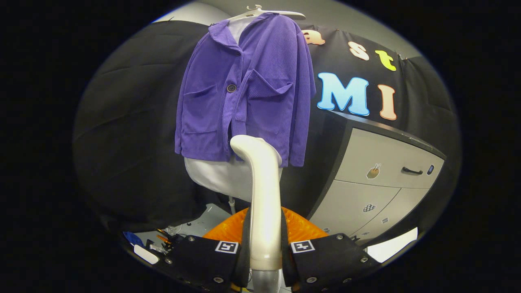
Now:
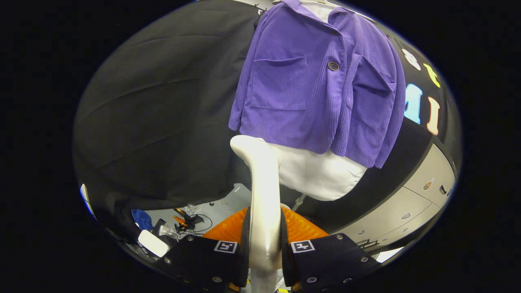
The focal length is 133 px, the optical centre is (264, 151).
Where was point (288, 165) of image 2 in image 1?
[217, 175]
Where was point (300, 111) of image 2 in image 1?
[216, 131]
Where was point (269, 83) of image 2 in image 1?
[193, 113]
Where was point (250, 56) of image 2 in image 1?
[181, 90]
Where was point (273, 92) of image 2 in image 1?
[196, 120]
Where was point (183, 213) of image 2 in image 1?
[166, 233]
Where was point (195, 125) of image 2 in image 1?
[159, 151]
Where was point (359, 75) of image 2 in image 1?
[250, 89]
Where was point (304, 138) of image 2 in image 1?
[220, 152]
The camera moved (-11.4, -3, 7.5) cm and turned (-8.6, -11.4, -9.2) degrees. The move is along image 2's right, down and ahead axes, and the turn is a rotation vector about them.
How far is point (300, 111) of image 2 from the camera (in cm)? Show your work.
Match in image 1: (216, 131)
Lens distortion: too large to triangulate
Depth by eye ≈ 23.2 cm
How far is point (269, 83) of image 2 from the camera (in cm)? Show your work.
Match in image 1: (193, 113)
Lens distortion: too large to triangulate
Depth by eye ≈ 24.1 cm
